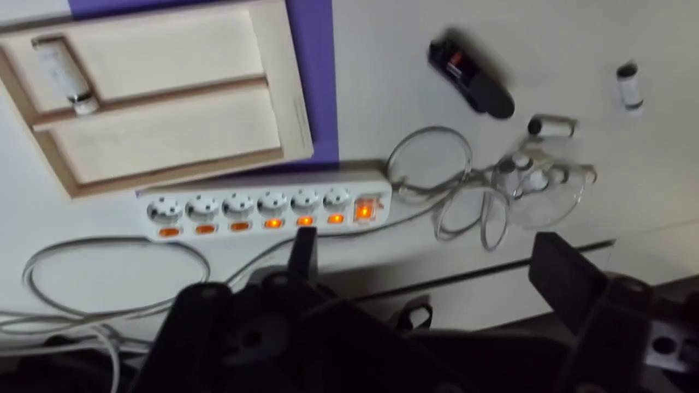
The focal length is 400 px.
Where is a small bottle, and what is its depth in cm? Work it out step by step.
Pixel: (64, 73)
Endpoints: (53, 82), (79, 67)
Size in pixels = sqrt((79 - 53)^2 + (82 - 67)^2) = 30 px
True size: about 2.9 cm
Depth = focal length * true size / size in pixels = 400 * 2.9 / 30 = 38.7 cm
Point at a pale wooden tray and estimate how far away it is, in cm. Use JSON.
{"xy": [298, 114], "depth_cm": 47.8}
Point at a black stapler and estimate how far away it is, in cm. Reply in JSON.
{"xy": [471, 79], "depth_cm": 47.8}
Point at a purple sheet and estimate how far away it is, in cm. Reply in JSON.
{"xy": [321, 82], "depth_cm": 47.8}
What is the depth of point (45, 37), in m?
0.383
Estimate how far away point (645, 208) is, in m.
0.756
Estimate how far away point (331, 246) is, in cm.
61.7
